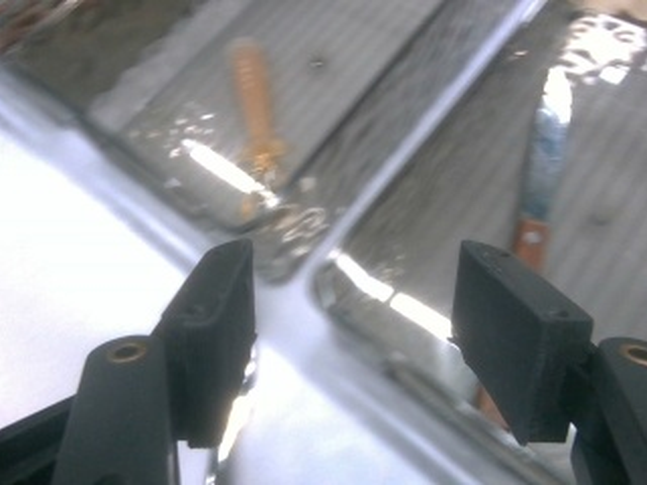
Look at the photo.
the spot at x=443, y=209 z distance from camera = 231 millimetres.
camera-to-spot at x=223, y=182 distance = 250 millimetres.
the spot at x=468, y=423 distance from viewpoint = 194 millimetres.
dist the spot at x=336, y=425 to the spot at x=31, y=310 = 174 millimetres.
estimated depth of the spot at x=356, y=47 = 278 millimetres.
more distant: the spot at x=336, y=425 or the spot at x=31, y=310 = The spot at x=31, y=310.
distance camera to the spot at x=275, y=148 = 251 millimetres.
